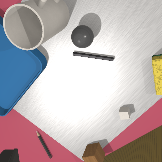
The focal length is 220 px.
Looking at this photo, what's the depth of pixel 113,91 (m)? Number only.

0.472

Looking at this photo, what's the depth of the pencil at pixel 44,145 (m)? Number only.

0.608

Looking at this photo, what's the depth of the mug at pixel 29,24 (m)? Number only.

0.417

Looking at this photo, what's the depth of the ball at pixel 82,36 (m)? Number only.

0.393

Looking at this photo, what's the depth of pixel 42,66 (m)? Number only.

0.472

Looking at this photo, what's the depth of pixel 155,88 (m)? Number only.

0.413

